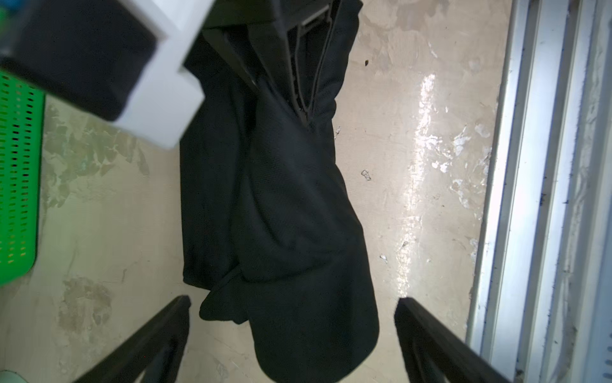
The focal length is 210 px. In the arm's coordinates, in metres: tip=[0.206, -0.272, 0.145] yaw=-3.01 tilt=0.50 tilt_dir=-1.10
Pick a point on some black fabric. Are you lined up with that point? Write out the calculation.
Black fabric: at (275, 244)
Going straight down, the gripper lands at: (315, 260)
Offset right in the picture ≈ -0.029 m
Offset up in the picture ≈ 0.013 m
Picture right, in the arm's axes = (cos(yaw), sin(yaw)) = (cos(-3.01), sin(-3.01)) = (-0.991, -0.131)
Picture up, in the arm's axes = (-sin(yaw), cos(yaw)) = (0.131, -0.991)
Move = offset right × picture right + offset up × picture up = -0.029 × (-0.991, -0.131) + 0.013 × (0.131, -0.991) = (0.030, -0.009) m
Goal = tip + move = (0.206, -0.272) + (0.030, -0.009) = (0.236, -0.281) m
Length of the move = √(0.030² + (-0.009)²) = 0.031 m
Lined up (within 0.02 m)? 0.031 ≥ 0.02, so no
